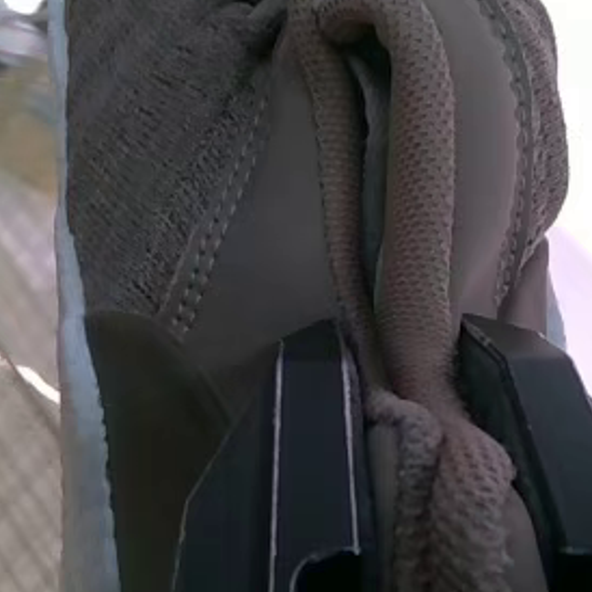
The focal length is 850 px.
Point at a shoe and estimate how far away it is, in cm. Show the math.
Position in the image: (303, 39)
Edges: (62, 301), (548, 291)
Size in the image = sqrt((548 - 62)^2 + (301 - 291)^2) = 486 px
Physical size ≈ 6.4 cm
Distance from the camera = focal length * physical size / size in the image = 850 * 6.4 / 486 = 11.2 cm
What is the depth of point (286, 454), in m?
0.071
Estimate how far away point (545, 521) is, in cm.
6.7
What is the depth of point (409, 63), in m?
0.092
